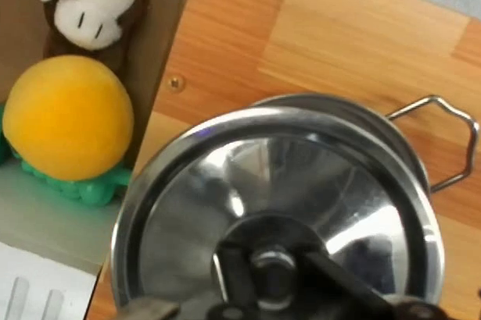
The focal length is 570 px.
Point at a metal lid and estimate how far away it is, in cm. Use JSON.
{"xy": [276, 177], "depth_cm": 17.5}
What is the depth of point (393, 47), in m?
0.233
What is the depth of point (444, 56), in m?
0.232
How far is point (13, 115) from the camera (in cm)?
28.7
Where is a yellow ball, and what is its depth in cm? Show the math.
Pixel: (68, 108)
Edges: (24, 72), (116, 164)
Apparent size = sqrt((116 - 24)**2 + (164 - 72)**2) = 130 px
Real size ~ 6.5 cm
Depth = focal length * real size / apparent size = 570 * 6.5 / 130 = 28.5 cm
